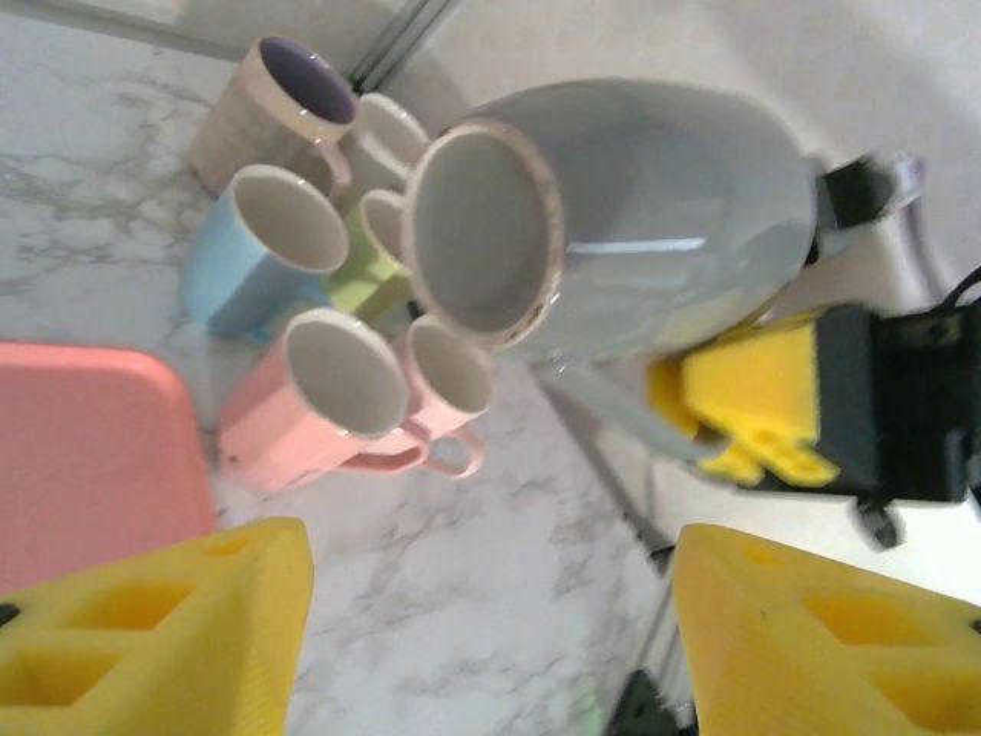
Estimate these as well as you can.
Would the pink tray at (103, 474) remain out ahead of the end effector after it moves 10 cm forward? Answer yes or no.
yes
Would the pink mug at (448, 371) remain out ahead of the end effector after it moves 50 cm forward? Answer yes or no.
no
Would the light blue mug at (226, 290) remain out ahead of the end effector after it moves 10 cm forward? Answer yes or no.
yes
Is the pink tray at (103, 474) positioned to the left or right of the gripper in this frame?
left
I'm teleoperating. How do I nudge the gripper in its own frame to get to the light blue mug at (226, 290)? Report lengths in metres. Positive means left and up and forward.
0.172, -0.072, 0.281
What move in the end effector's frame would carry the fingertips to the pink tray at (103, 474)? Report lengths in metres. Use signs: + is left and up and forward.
0.213, -0.137, 0.179
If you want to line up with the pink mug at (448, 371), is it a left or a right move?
left
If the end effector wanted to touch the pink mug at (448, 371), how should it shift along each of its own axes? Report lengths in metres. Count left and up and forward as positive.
0.037, -0.153, 0.319
